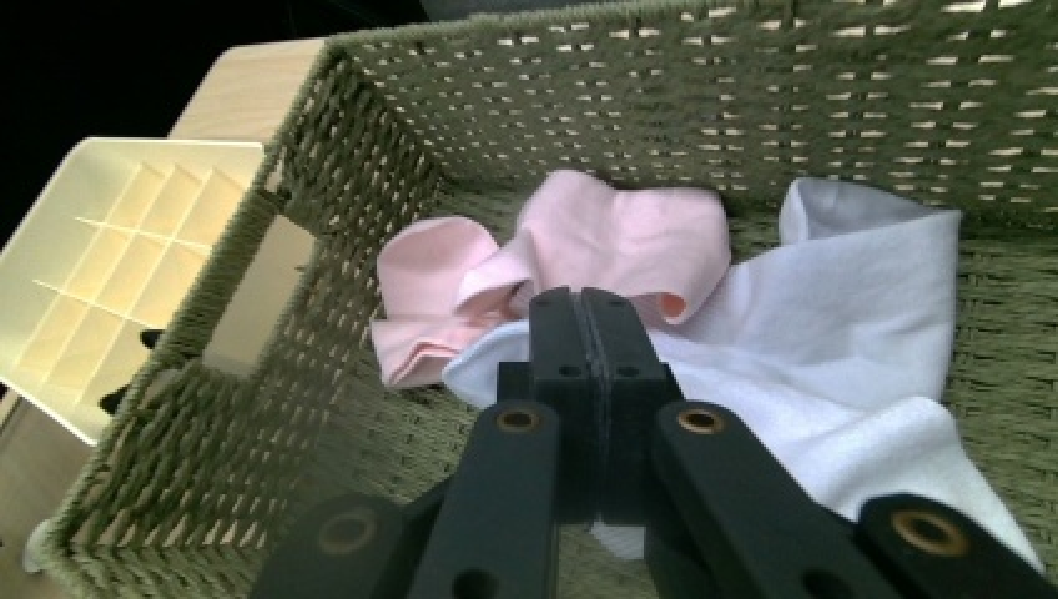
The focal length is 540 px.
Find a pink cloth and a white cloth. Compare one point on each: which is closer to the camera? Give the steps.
Pink cloth: pixel (627, 243), depth ≈ 25.9 cm
White cloth: pixel (814, 345), depth ≈ 21.0 cm
Depths: 21.0 < 25.9
Answer: white cloth
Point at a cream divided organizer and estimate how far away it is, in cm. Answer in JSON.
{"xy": [103, 255], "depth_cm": 44.6}
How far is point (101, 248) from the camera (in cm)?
44.9
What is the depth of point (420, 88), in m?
0.282
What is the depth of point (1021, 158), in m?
0.189
